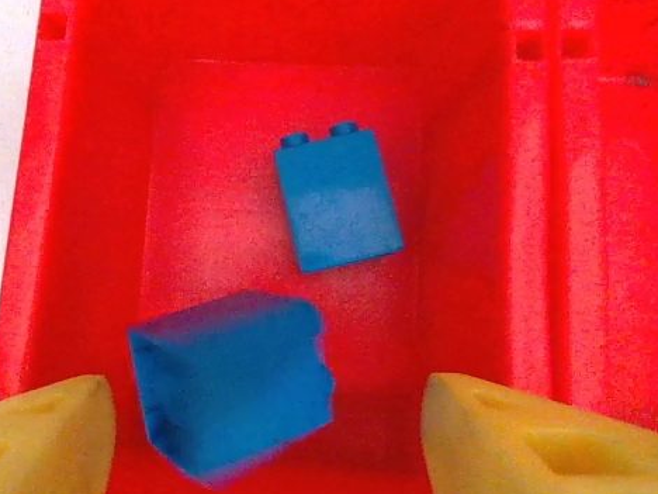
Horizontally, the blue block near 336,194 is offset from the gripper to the right.
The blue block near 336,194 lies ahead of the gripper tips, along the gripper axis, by 8.0 cm.
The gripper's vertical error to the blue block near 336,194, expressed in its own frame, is 0.1 cm up.
